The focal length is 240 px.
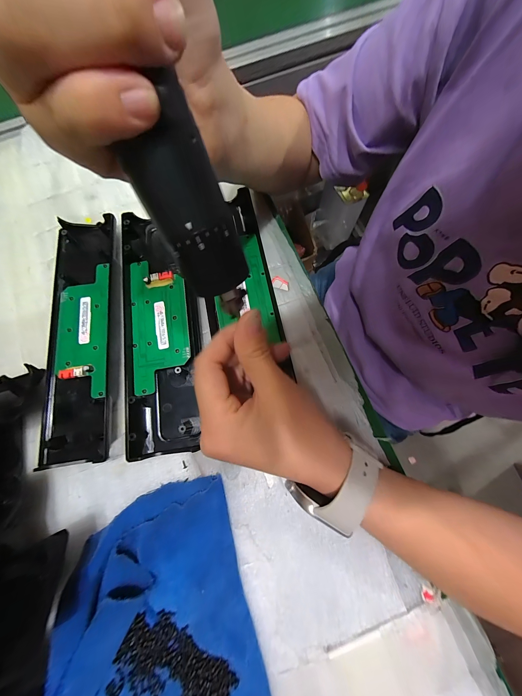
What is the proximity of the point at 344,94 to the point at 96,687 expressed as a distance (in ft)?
1.617

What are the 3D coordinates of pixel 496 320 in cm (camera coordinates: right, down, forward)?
(17.9, -2.1, 18.5)

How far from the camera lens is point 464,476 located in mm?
930

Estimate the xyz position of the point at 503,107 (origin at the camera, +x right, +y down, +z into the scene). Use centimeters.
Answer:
(14.9, -14.8, 14.9)

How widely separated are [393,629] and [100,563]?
221 mm

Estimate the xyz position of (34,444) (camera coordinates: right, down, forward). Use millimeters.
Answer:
(-206, 88, 221)

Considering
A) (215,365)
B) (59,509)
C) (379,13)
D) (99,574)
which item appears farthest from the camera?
(379,13)

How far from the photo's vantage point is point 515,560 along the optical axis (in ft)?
0.499

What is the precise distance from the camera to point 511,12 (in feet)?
0.440

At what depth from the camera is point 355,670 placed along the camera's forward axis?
0.576ft

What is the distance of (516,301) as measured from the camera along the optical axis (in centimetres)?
17.1

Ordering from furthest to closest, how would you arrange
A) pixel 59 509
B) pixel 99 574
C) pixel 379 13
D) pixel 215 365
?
pixel 379 13 > pixel 59 509 > pixel 99 574 > pixel 215 365

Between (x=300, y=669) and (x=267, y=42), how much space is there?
0.699 m

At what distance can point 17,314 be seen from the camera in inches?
10.03

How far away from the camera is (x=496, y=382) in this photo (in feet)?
0.628

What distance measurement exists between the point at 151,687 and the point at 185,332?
26.5 centimetres

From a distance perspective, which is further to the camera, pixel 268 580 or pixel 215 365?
pixel 268 580

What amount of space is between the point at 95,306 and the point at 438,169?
1.058 feet

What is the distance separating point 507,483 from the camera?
2.862 ft

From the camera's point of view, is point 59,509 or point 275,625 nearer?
point 275,625

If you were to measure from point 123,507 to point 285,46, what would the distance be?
60.9cm

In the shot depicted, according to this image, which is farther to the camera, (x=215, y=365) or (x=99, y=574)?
(x=99, y=574)

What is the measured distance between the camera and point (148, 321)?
0.240 m
